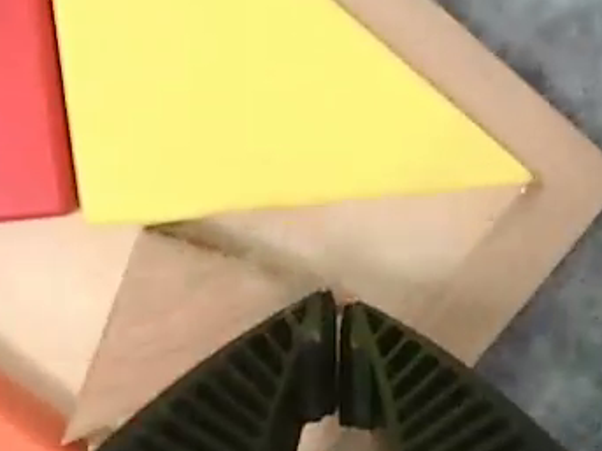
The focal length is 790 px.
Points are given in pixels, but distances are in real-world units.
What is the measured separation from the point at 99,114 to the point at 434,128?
49mm

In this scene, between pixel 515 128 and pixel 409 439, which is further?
pixel 515 128

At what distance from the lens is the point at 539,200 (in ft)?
0.399

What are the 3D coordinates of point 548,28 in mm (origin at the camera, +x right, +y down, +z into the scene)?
(40, -32, 125)

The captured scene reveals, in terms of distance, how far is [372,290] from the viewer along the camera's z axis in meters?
0.129

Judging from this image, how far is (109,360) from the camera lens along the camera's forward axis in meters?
0.127

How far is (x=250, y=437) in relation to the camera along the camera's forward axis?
0.319 feet

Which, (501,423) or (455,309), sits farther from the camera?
(455,309)

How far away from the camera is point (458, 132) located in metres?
0.119

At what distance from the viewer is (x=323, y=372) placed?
0.388ft

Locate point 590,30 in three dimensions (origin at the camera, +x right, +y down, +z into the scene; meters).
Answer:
(0.048, -0.032, 0.125)

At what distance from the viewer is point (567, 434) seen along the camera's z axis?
135 mm

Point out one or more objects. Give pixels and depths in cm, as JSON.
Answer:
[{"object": "square wooden tray", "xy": [566, 195], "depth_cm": 12.1}]

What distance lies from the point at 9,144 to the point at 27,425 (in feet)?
0.137

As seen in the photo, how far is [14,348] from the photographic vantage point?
12.9 centimetres

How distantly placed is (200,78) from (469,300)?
0.054m

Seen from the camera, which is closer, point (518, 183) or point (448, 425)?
point (448, 425)

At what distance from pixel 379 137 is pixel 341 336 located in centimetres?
3.3
